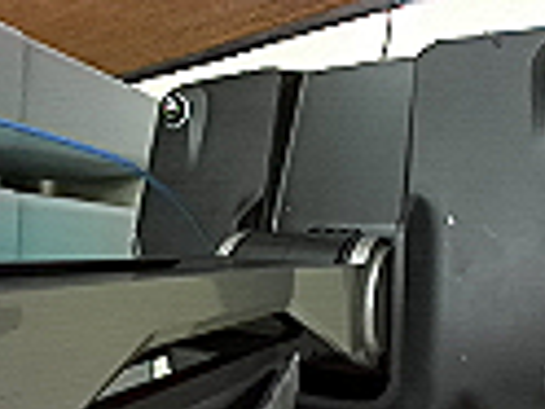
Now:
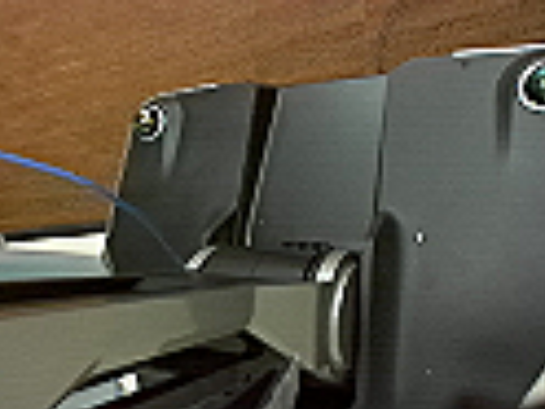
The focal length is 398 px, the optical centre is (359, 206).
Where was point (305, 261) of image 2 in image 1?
[336, 247]
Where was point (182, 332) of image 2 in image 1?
[225, 310]
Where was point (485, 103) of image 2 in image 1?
[520, 82]
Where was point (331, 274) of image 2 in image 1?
[366, 257]
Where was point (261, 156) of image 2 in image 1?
[287, 142]
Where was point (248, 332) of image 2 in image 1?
[288, 313]
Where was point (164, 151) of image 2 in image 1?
[191, 138]
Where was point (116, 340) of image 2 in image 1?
[167, 317]
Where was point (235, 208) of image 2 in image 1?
[261, 195]
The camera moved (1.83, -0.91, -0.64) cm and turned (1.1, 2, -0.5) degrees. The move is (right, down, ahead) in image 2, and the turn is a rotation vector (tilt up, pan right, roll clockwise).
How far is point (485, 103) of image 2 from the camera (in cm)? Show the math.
Same point in image 1: (520, 82)
Lens distortion: small
Corrected for the turn = (520, 82) rotated by (-1.1, -2, 0.5) degrees = (504, 93)
Shift in x = 504 - 485 = 19 px
Pixels from centre = 504 - 359 = 145 px
Depth = (focal length * move right - pixels from centre * move ahead) / shift = (398 * 1.83 - 145 * (-0.64)) / 19 = (728.34 - (-92.8)) / 19 = 821.14 / 19 = 43.2 cm
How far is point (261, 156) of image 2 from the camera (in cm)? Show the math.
Same point in image 1: (287, 142)
Lens distortion: small
Corrected for the turn = (287, 142) rotated by (-1.1, -2, 0.5) degrees = (273, 149)
Shift in x = 273 - 261 = 12 px
Pixels from centre = 273 - 359 = -86 px
Depth = (focal length * move right - pixels from centre * move ahead) / shift = (398 * 1.83 - (-86) * (-0.64)) / 12 = (728.34 - 55.04) / 12 = 673.3 / 12 = 56.1 cm
